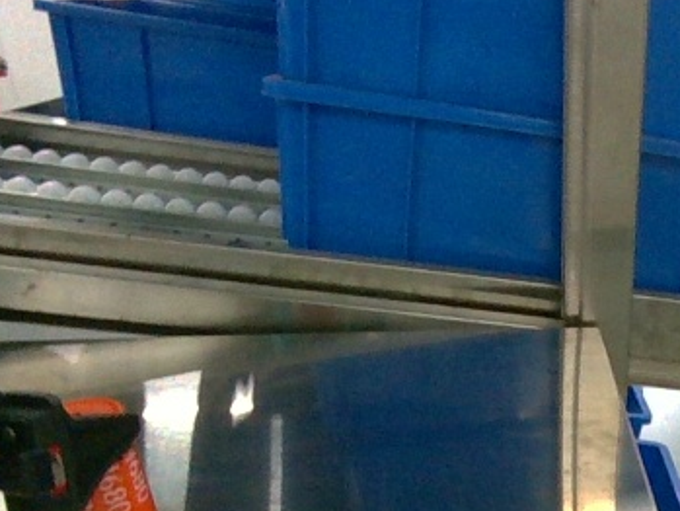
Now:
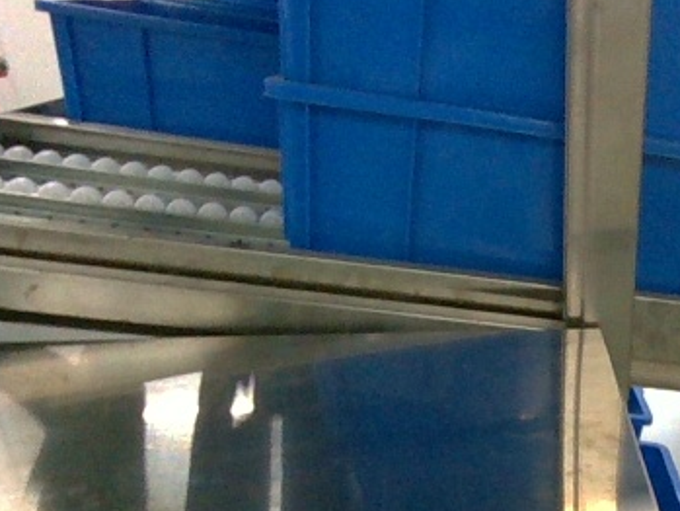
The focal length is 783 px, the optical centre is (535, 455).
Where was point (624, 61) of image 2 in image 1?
[622, 59]
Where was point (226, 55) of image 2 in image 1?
[225, 54]
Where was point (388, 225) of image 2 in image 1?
[387, 224]
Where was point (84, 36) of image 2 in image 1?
[83, 35]
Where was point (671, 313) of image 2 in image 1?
[669, 311]
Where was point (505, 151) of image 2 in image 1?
[503, 149]
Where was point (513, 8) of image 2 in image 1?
[511, 7]
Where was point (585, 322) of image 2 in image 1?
[583, 321]
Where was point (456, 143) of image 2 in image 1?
[455, 142]
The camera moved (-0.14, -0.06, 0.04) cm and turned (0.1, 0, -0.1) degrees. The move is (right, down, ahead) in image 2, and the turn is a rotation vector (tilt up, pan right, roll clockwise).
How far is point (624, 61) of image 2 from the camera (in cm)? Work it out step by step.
Match in image 1: (622, 59)
Lens distortion: small
Corrected for the turn = (622, 59) rotated by (-0.1, 0, 0.1) degrees = (623, 61)
Shift in x = 623 - 624 = -1 px, too small to triangulate
Estimated depth ≈ 63.8 cm
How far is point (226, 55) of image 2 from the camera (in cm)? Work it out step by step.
Match in image 1: (225, 54)
Lens distortion: small
Corrected for the turn = (225, 54) rotated by (-0.1, 0, 0.1) degrees = (226, 55)
Shift in x = 226 - 226 = 0 px, too small to triangulate
Estimated depth ≈ 112.7 cm
